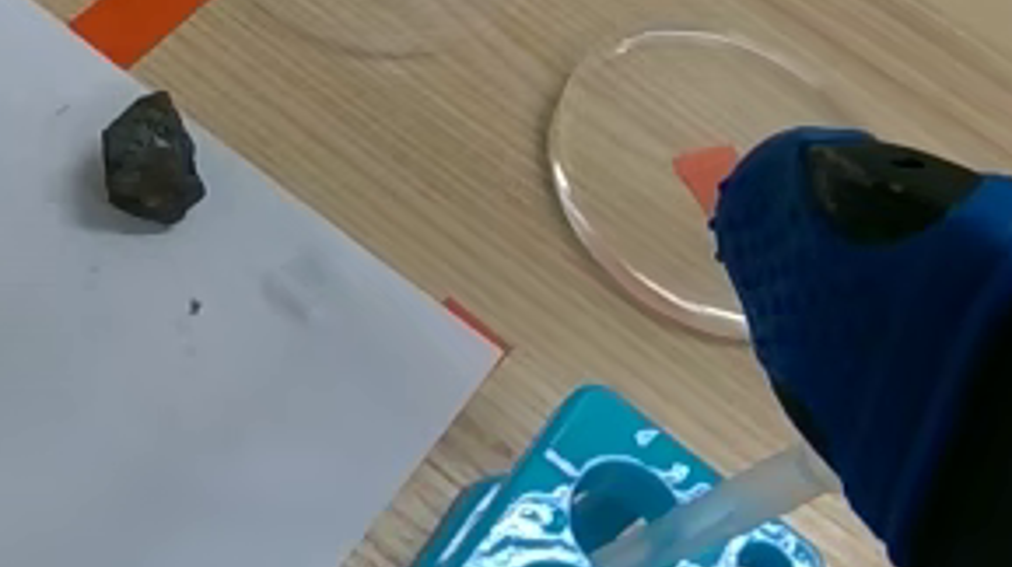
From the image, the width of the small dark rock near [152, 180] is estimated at two centimetres.
